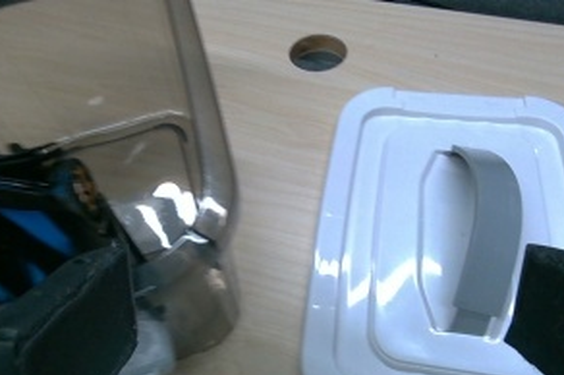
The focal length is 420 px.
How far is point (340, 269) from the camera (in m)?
0.246
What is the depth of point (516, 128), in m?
0.291
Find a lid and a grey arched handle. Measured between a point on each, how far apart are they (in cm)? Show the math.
Lid: pixel (406, 246), depth ≈ 25.0 cm
Grey arched handle: pixel (479, 300), depth ≈ 21.2 cm
Offset across the image ≈ 3.7 cm
Depth offset = 25.0 - 21.2 = 3.8 cm
Straight-line distance = √(offset across the image² + depth offset²) = √(3.7² + 3.8²) = 5.3 cm
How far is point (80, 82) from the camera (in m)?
0.310
